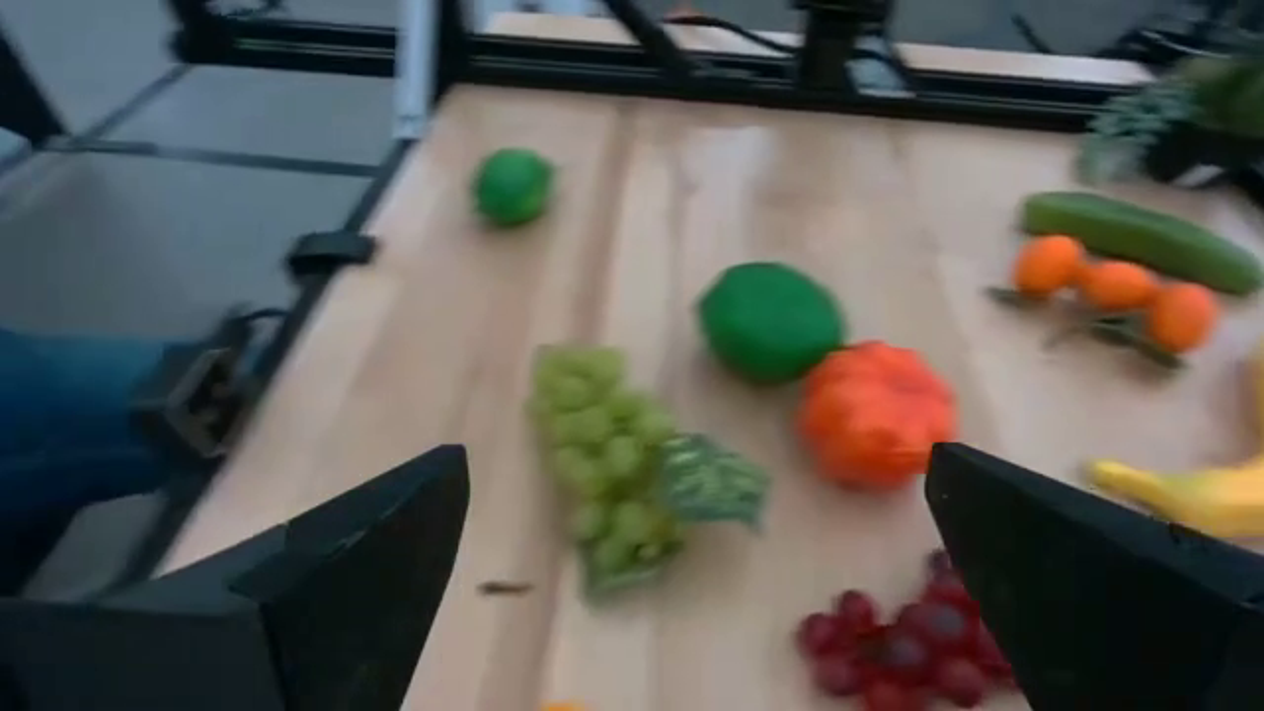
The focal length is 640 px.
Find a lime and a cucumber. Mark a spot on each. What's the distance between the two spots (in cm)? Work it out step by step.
Lime: pixel (510, 186), depth ~ 44.4 cm
Cucumber: pixel (1130, 234), depth ~ 45.7 cm
Offset in the image plane ~ 44.7 cm
Depth offset = 45.7 - 44.4 = 1.3 cm
Total distance = sqrt(offset in the image plane**2 + depth offset**2) = sqrt(44.7**2 + 1.3**2) = 44.7 cm
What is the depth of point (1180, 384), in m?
0.395
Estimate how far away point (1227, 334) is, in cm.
42.6
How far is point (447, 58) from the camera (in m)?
0.594
